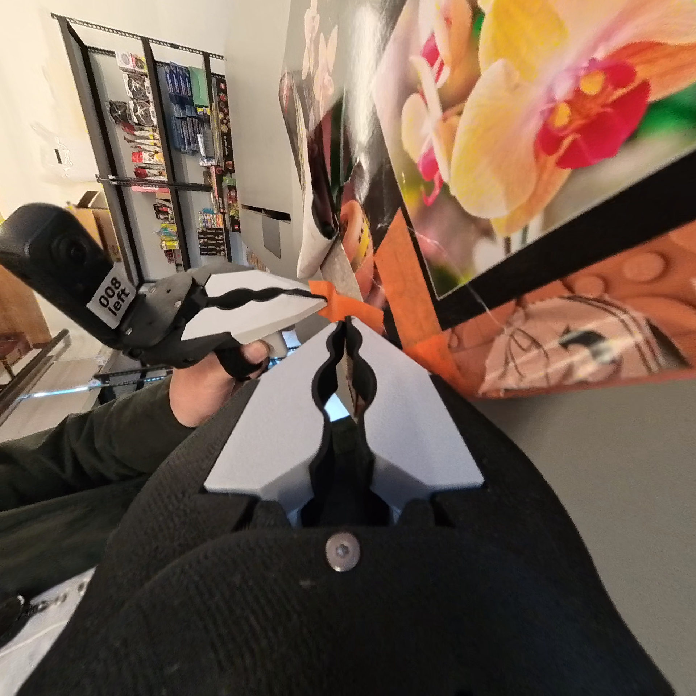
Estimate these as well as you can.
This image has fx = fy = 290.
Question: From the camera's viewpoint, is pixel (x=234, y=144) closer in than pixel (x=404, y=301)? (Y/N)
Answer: N.

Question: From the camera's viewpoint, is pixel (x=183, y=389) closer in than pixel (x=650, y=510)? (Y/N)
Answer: N.

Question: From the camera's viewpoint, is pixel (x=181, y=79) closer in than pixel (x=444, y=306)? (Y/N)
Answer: N.

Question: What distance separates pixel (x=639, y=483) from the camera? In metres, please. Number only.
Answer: 0.108

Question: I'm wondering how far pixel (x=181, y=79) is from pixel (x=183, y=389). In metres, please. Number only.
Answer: 4.160

